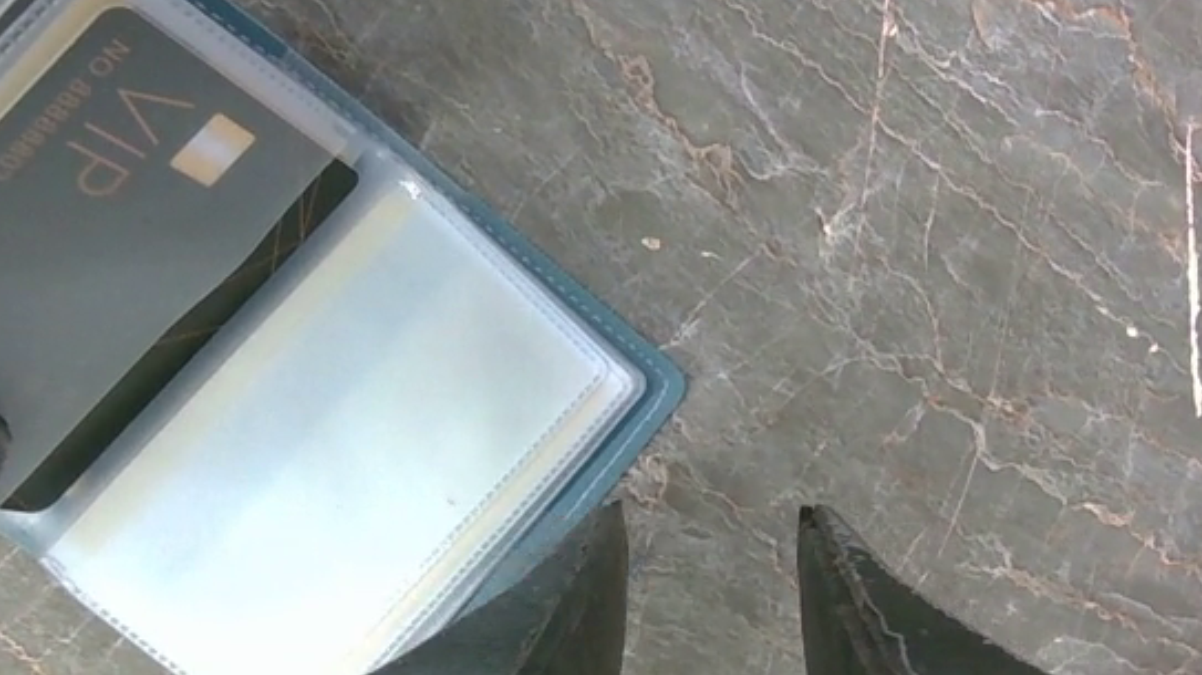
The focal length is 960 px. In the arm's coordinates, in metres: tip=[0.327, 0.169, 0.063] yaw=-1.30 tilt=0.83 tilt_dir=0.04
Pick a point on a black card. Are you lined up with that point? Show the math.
Black card: pixel (109, 204)
Spot straight below the gripper: (652, 474)
Gap right in the image ~ -0.087 m
Gap up in the image ~ 0.049 m
Image right, in the arm's axes = (cos(yaw), sin(yaw)) = (cos(-1.30), sin(-1.30)) = (0.267, -0.964)
Image up, in the arm's axes = (-sin(yaw), cos(yaw)) = (0.964, 0.267)
Move = gap right * image right + gap up * image up = -0.087 * (0.267, -0.964) + 0.049 * (0.964, 0.267) = (0.024, 0.097) m
New position = tip + move = (0.327, 0.169) + (0.024, 0.097) = (0.351, 0.266) m
Length of the move = sqrt(0.024**2 + 0.097**2) = 0.100 m
Lined up (within 0.02 m)? 0.100 >= 0.02, so no
